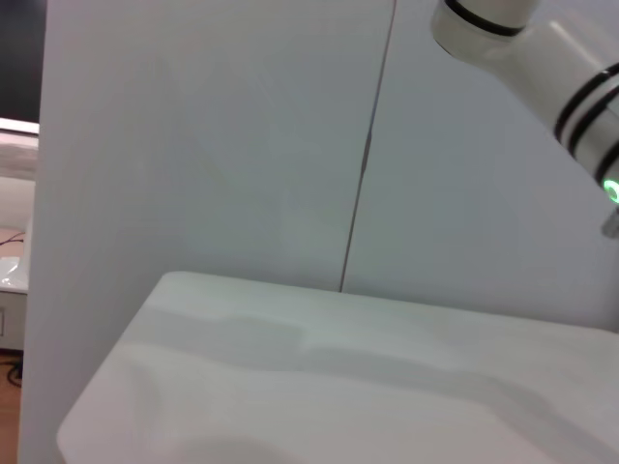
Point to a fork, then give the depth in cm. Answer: I can't answer that: there isn't a fork in the photo.
Depth estimate for the spot at pixel (65, 314), please. Round it. Answer: It's roughly 73 centimetres from the lens.
Depth of the spot at pixel (324, 404) from the viewer? Round it. Answer: The depth is 43 centimetres.
